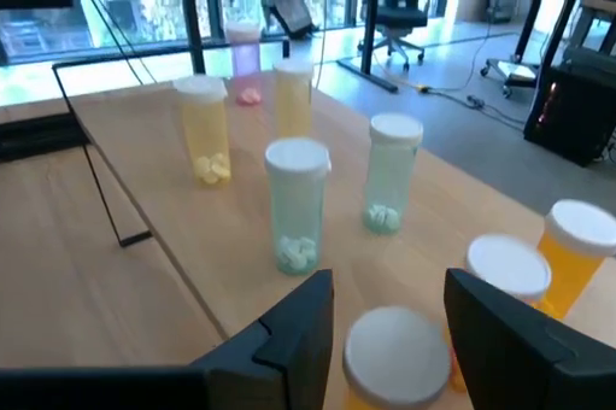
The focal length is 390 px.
If the robot visits the pink bottle at (x=242, y=31) first and then the white cap at (x=504, y=261), which way does it travel between them, left or right?
A: left B: right
B
Suppose the pink bottle at (x=242, y=31) is centered in the frame; which way should the camera turn to center the white cap at (x=504, y=261) instead, right or left?
A: left B: right
B
Pulling a blind down over this picture from the top, which disappears first: the white cap at (x=504, y=261) or the pink bottle at (x=242, y=31)?
A: the white cap B: the pink bottle
B
Once the picture is rotated 180 degrees, which would have the smaller top-origin y pixel value, the pink bottle at (x=242, y=31) or the white cap at (x=504, y=261)?
A: the white cap B: the pink bottle
A
